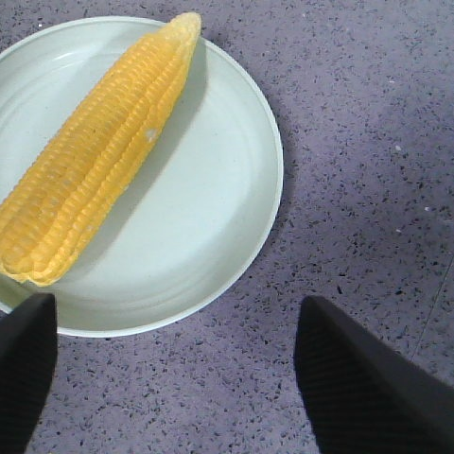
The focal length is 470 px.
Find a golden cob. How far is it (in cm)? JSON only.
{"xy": [39, 232], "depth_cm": 22.5}
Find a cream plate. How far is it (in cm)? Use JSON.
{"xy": [190, 224], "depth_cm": 27.3}
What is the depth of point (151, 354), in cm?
25.4
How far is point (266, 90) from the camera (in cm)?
31.0
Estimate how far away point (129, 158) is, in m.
0.247
